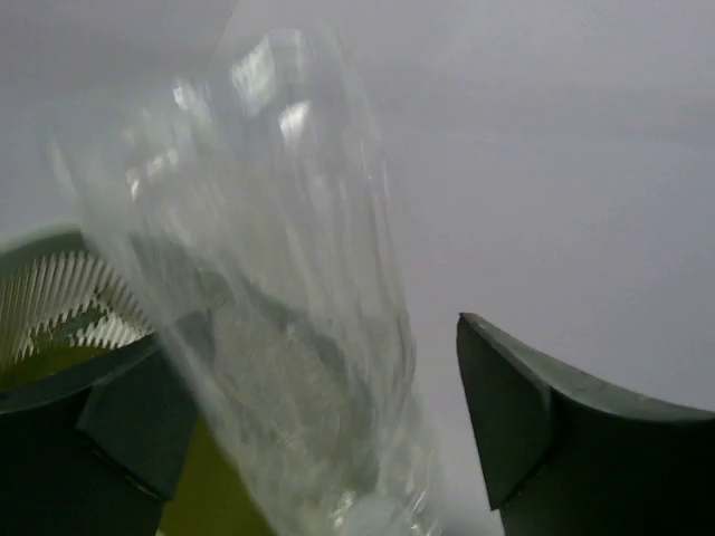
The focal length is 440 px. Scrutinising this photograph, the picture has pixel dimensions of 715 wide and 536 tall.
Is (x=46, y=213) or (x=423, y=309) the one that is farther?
(x=423, y=309)

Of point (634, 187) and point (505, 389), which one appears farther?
point (634, 187)

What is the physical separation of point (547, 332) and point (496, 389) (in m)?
0.499

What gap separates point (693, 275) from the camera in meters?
0.457

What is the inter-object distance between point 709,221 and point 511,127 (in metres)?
0.223

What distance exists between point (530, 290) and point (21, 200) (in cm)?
59.1

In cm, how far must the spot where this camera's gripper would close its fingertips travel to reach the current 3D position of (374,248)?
42.3

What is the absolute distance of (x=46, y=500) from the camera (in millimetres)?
71

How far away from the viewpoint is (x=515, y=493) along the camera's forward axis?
9.6cm

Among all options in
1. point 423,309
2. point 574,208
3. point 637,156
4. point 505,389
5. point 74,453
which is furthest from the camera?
point 423,309

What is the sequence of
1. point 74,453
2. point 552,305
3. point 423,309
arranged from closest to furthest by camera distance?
point 74,453
point 552,305
point 423,309

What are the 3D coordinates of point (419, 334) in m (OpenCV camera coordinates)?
(0.098, 0.087, 0.613)

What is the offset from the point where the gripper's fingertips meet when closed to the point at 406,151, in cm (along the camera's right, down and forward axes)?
(7.6, -16.6, 39.0)

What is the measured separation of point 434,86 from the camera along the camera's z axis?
50.7 centimetres

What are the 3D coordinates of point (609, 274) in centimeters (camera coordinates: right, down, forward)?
(30.2, 0.2, 50.5)

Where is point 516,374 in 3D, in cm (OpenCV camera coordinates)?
(3.6, 2.2, 9.4)

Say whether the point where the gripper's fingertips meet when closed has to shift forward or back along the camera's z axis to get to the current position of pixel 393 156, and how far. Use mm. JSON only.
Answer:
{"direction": "forward", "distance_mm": 396}

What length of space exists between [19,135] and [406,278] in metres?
0.460

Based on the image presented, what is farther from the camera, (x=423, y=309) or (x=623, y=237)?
(x=423, y=309)

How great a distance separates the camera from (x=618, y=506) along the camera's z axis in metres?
0.063

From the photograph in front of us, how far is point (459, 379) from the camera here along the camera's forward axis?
0.621 m

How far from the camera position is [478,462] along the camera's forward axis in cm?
64.2

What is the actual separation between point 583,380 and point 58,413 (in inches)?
3.80

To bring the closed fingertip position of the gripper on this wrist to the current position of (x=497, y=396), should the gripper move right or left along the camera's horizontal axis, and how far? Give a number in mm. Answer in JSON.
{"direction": "right", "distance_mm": 42}

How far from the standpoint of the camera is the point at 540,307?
0.550m

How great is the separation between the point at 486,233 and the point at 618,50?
231 mm

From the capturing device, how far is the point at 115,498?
9.0cm
